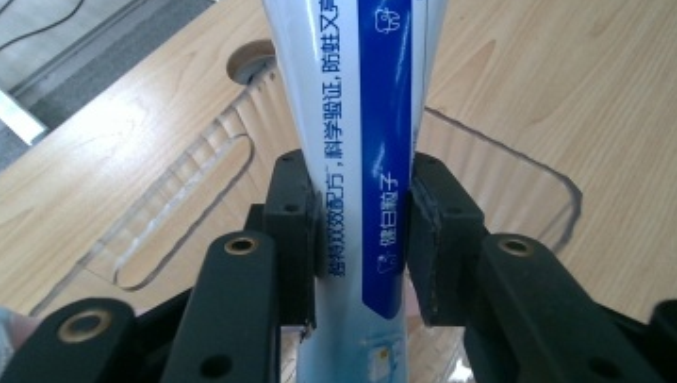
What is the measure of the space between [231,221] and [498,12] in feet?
0.78

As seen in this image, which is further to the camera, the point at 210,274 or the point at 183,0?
the point at 183,0

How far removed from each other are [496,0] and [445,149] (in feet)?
0.47

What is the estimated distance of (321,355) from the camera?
0.09 metres

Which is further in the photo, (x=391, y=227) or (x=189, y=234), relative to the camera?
(x=189, y=234)

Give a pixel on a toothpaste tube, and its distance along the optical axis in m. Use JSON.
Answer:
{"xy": [364, 142], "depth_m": 0.085}

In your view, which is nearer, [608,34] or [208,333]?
[208,333]

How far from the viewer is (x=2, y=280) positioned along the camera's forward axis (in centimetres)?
22.2

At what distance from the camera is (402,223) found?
0.09 meters

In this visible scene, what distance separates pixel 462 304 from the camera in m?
0.08

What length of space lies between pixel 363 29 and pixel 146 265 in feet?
0.62

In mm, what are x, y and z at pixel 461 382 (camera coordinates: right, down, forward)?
(52, 81, 174)

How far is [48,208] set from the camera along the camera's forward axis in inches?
9.64

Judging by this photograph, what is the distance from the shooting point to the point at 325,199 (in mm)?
89

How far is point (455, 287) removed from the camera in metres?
0.08

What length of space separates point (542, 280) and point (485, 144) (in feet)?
0.59

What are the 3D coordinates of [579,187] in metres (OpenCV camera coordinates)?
(0.127, -0.002, 0.216)

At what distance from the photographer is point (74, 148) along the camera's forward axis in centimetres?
26.9
